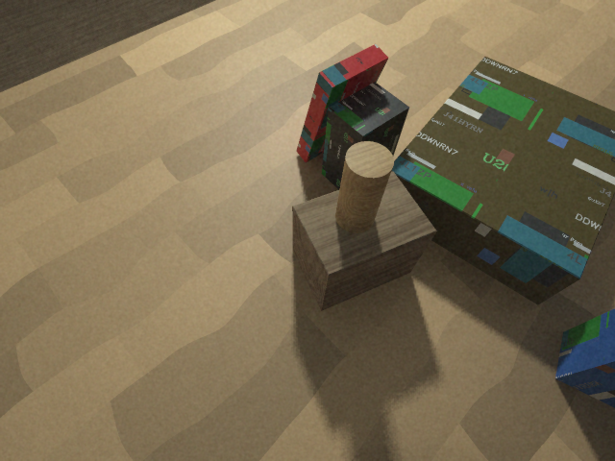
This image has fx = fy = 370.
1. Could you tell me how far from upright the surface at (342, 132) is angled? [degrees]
0
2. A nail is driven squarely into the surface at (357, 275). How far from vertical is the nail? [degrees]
90
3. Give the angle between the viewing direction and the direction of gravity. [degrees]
31
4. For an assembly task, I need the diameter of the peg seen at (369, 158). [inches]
1.1
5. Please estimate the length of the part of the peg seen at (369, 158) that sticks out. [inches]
2.3
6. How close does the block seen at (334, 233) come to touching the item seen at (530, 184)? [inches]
0.4
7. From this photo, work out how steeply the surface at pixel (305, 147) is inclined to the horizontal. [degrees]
89
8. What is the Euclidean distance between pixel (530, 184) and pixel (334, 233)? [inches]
6.8
